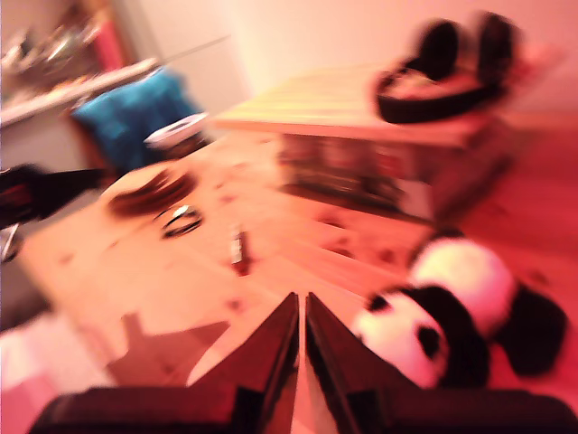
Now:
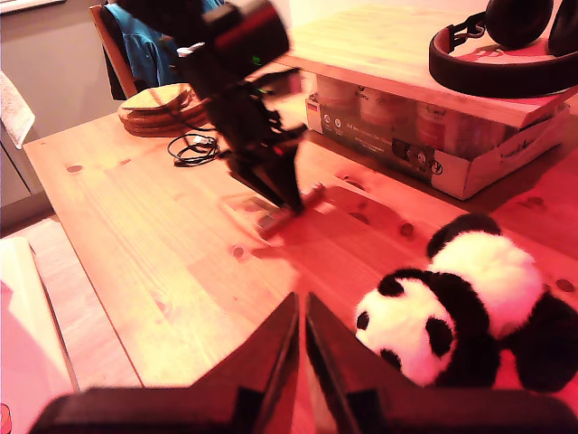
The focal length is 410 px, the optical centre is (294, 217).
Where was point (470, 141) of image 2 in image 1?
[425, 167]
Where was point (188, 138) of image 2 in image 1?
[172, 211]
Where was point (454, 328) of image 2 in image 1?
[443, 334]
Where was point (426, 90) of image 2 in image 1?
[375, 130]
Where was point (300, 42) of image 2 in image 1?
[260, 109]
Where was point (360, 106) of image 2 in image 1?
[324, 154]
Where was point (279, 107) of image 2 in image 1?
[254, 167]
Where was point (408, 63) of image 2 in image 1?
[356, 110]
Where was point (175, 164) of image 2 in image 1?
[163, 236]
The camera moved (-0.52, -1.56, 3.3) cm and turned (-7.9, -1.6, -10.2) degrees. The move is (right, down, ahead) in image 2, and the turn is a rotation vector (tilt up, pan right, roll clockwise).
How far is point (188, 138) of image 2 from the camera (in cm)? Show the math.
Match in image 1: (172, 211)
Lens distortion: small
Without the rotation = (172, 211) rotated by (7.9, 1.6, 10.2) degrees = (191, 134)
Disparity in y = 134 - 138 = -4 px, too small to triangulate
Estimated depth ~ 74.1 cm
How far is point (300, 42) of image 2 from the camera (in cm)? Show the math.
Match in image 1: (260, 109)
Lens distortion: small
Without the rotation = (260, 109) rotated by (7.9, 1.6, 10.2) degrees = (296, 43)
Disparity in x = 296 - 300 = -4 px, too small to triangulate
Estimated depth ~ 63.0 cm
